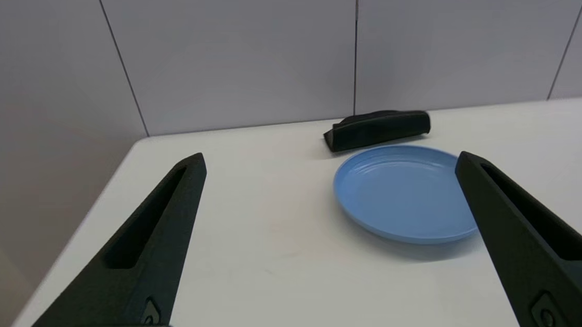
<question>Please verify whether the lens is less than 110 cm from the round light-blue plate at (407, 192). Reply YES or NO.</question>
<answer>YES.</answer>
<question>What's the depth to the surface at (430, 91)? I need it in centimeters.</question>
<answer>63.8</answer>
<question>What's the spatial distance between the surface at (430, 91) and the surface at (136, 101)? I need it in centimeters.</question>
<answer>54.5</answer>
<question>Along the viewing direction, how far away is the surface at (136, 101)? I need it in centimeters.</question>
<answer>61.3</answer>
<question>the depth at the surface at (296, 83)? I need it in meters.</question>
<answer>0.621</answer>
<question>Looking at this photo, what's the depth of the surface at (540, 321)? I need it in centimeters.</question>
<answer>7.4</answer>
